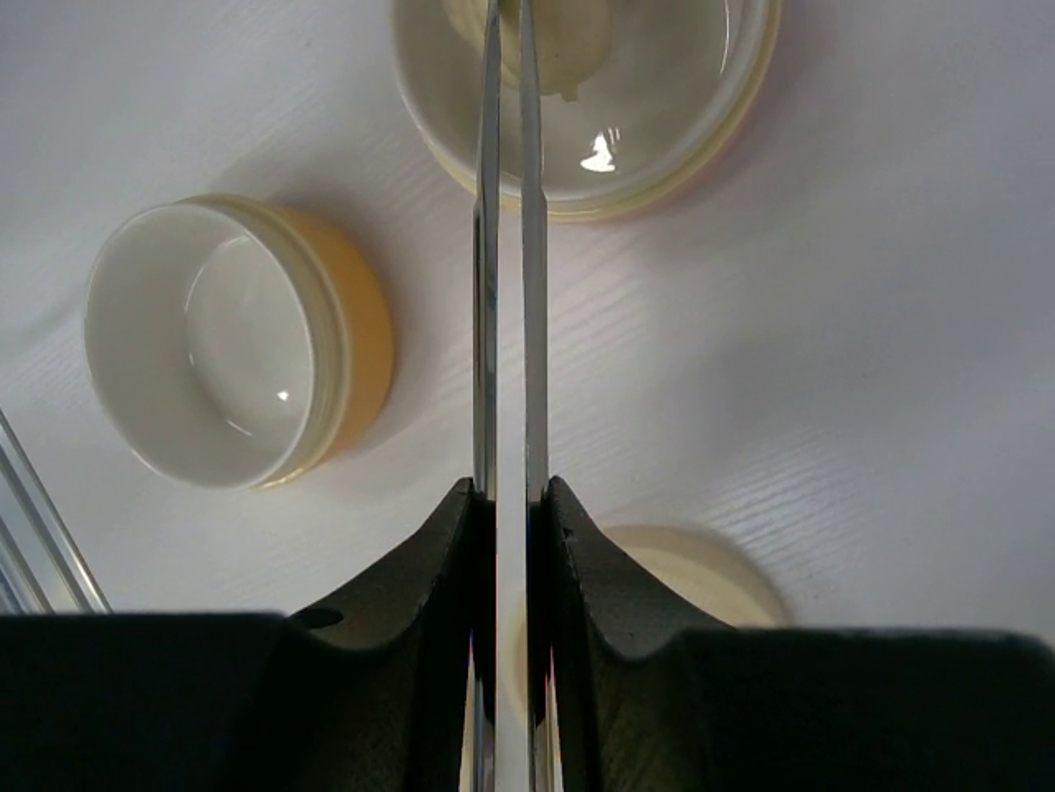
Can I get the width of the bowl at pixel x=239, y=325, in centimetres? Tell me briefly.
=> I'd put it at 12.1 cm.
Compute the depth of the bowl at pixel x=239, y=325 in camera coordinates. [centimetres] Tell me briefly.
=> Around 28.4 cm.
